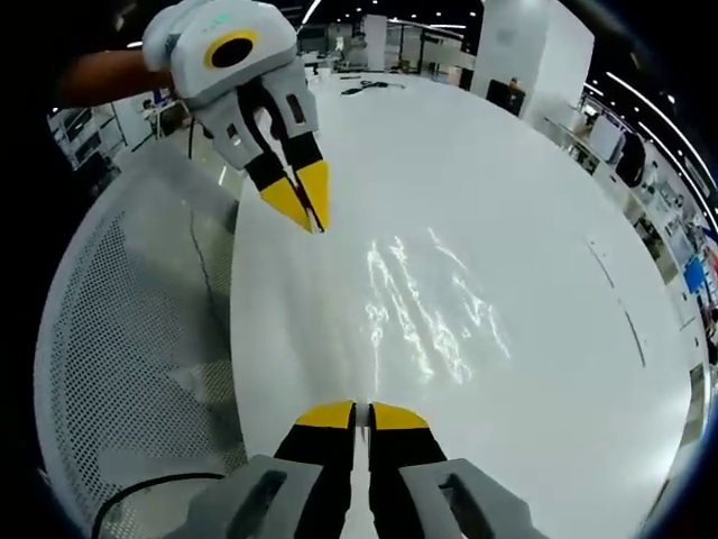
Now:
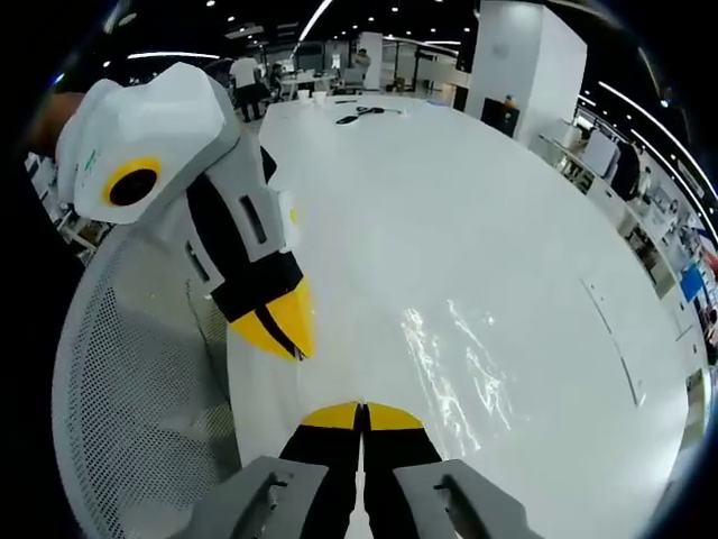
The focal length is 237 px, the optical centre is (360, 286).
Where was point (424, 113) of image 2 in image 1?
[428, 89]
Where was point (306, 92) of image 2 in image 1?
[311, 69]
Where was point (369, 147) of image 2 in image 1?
[374, 116]
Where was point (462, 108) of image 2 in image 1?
[468, 88]
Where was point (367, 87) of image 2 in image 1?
[371, 68]
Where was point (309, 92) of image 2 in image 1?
[313, 69]
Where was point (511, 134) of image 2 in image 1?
[516, 113]
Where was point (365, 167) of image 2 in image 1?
[370, 132]
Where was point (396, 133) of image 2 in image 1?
[400, 105]
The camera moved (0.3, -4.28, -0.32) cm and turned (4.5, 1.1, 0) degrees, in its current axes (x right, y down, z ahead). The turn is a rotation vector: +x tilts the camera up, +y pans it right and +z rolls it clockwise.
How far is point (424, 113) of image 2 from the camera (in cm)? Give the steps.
Same point in image 1: (428, 89)
Lens distortion: too large to triangulate
Estimated depth ≈ 89.0 cm
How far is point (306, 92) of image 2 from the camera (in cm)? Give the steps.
Same point in image 1: (311, 69)
Lens distortion: too large to triangulate
Estimated depth ≈ 93.8 cm
